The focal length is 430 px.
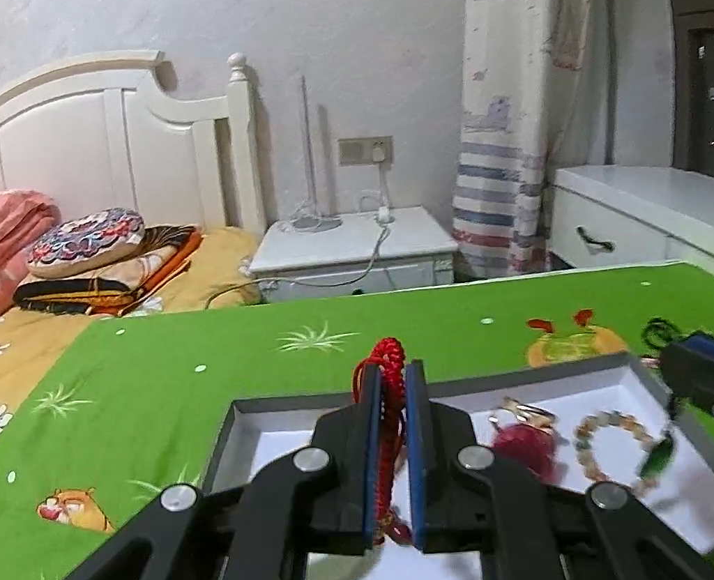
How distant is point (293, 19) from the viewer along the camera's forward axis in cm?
114.1

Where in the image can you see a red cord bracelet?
(388, 354)

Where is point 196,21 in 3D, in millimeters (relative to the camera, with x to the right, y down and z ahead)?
(-536, -844, 1118)

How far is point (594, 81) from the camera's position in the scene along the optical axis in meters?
0.79

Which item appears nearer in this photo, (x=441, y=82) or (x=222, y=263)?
(x=222, y=263)

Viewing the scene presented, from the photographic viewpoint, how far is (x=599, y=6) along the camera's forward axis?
2.305 ft

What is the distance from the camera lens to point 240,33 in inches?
45.13

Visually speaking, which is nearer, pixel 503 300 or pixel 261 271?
pixel 503 300

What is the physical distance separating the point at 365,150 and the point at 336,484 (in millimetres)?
1341

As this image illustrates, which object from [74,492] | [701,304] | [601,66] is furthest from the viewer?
[601,66]

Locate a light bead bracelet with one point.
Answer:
(611, 440)

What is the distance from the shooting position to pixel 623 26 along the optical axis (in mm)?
739

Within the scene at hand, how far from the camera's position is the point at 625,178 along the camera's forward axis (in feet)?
2.35

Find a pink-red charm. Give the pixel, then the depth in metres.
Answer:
(524, 442), 0.206 metres

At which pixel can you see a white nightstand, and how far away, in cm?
[353,245], 111.8 cm

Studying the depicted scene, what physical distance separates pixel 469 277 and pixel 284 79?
2.704 feet

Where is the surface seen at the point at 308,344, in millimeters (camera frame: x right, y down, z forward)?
(-45, 50, 395)

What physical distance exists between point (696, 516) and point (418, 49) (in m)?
1.37

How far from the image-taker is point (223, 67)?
46.70 inches

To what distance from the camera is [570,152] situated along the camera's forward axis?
0.86 m

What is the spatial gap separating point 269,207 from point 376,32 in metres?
0.67

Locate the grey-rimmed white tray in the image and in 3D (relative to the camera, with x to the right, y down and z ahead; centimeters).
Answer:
(284,405), at (-4.9, 7.7, 27.9)
